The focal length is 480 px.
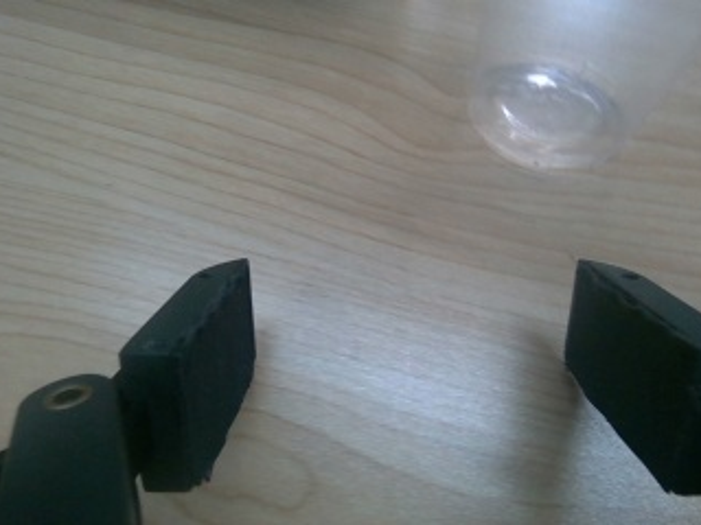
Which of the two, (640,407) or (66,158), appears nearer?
(640,407)

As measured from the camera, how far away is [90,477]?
0.155 feet

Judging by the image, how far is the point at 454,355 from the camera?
0.11m

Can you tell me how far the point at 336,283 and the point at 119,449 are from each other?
0.07 m

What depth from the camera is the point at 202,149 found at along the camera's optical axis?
139 mm

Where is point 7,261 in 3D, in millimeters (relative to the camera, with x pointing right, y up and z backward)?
(-85, 0, -121)

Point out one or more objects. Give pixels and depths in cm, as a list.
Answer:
- cup (546, 110): 13.7 cm

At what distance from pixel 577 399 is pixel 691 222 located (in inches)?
2.53

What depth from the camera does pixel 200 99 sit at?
14.9cm

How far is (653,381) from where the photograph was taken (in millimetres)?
68

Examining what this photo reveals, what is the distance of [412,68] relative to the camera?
157 millimetres

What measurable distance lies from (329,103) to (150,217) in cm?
6.3

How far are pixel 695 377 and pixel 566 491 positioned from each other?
1.78 inches

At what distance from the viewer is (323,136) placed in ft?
0.47

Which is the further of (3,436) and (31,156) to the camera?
(31,156)

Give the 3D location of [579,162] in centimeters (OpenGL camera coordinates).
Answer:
(6.7, 2.9, -13.5)

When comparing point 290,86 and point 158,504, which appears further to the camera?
point 290,86

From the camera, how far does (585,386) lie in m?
0.09
